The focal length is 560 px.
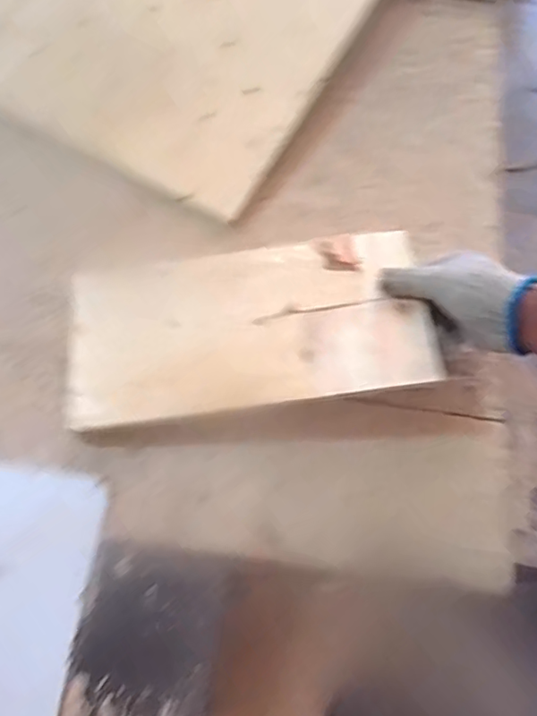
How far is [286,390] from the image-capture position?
0.527 m

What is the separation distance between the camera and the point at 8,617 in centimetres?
47.5

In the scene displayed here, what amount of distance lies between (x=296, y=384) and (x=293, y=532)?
0.444 feet

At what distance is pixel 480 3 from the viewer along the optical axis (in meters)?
0.763

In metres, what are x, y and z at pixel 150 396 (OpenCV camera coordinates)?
(-0.110, 0.036, 0.522)

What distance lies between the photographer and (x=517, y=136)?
169.4 cm

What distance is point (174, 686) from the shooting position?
1.501 ft

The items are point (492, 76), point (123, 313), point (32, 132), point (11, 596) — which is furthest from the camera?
point (492, 76)

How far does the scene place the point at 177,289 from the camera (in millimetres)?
563

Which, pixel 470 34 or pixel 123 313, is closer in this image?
pixel 123 313

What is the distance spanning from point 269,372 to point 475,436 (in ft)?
0.642

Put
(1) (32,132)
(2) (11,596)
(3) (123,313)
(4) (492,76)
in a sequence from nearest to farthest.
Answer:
(2) (11,596)
(3) (123,313)
(1) (32,132)
(4) (492,76)

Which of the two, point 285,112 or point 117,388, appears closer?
point 117,388

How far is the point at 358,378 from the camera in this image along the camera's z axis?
518mm

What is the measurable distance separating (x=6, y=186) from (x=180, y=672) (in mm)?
532

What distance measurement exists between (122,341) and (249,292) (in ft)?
0.440

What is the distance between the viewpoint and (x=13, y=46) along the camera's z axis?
0.656 meters

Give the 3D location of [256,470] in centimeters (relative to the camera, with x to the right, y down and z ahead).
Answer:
(-1.1, 10.4, 51.6)

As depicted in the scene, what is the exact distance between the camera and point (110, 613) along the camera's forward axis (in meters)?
0.474

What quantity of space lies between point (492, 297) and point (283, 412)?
0.210m

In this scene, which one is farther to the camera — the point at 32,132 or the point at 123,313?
the point at 32,132

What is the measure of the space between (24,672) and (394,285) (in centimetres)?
46.0

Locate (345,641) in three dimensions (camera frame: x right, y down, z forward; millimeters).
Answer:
(161, 596, 1175)
